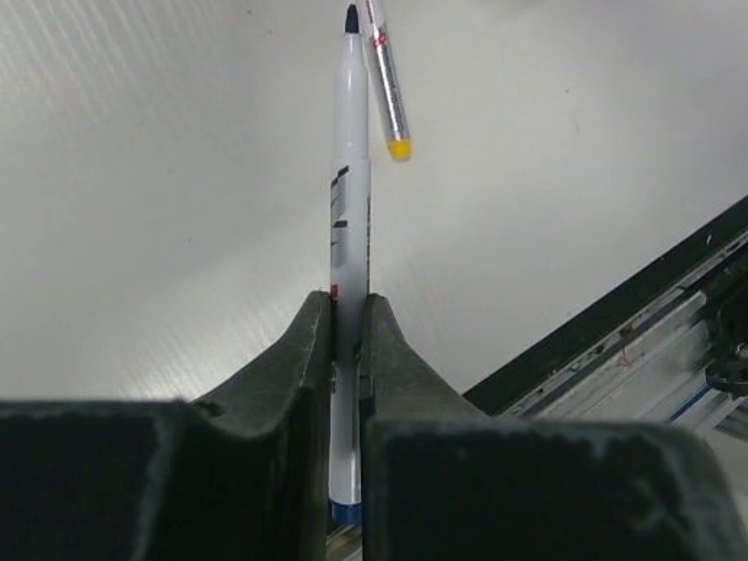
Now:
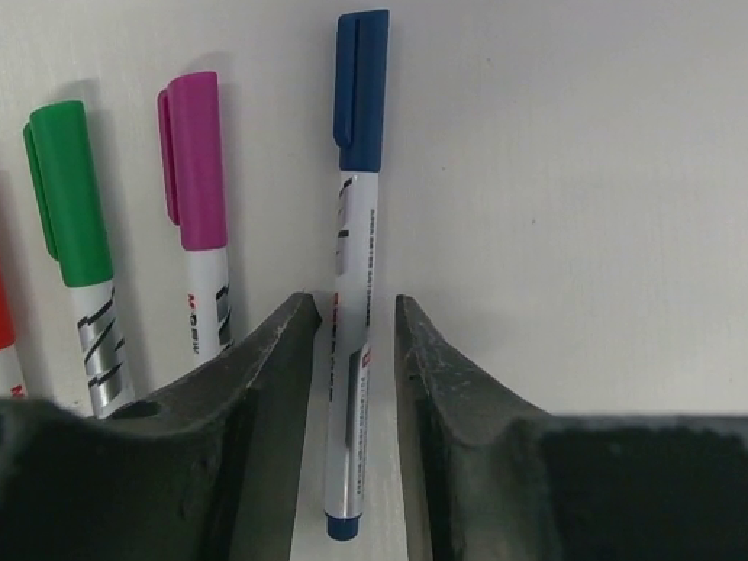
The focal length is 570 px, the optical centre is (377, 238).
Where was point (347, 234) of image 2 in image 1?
moved
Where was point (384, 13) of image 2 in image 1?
out of view
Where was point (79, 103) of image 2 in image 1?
out of view
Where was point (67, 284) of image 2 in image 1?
out of view
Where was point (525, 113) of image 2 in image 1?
out of view
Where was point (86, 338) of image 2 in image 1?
out of view
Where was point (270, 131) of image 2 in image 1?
out of view
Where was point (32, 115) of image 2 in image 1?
out of view
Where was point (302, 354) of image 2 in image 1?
on the gripper
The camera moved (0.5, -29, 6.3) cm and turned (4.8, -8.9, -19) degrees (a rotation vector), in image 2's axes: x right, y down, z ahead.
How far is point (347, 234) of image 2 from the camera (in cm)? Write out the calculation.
Same point in image 1: it moved, so can't triangulate
Depth by eye ≈ 15.0 cm
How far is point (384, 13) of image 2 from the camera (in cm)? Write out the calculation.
Same point in image 1: out of view, so can't triangulate
Depth by eye ≈ 14.1 cm
